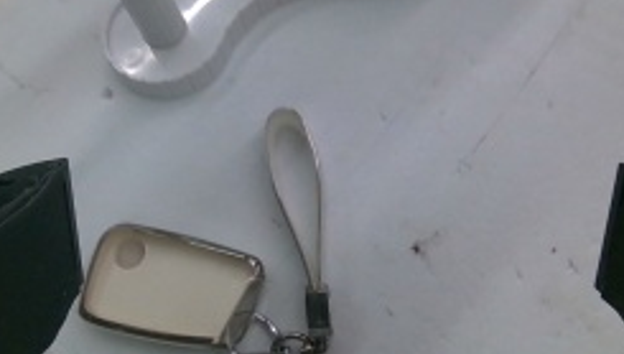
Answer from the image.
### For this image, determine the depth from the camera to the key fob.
~8 inches

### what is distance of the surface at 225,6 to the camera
~10 inches

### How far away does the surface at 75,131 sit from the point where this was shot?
~10 inches

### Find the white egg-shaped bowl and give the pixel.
White egg-shaped bowl not found

